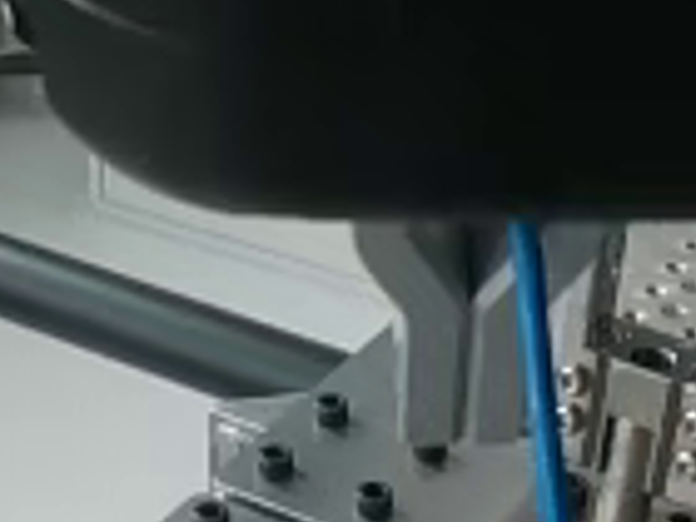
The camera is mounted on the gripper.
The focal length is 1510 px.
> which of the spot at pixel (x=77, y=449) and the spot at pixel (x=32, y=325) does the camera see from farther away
spot at pixel (x=77, y=449)
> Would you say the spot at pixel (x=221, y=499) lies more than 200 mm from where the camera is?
yes
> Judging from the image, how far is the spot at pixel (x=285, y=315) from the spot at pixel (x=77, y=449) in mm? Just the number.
344
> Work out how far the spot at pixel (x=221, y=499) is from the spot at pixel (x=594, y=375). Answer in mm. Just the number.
188
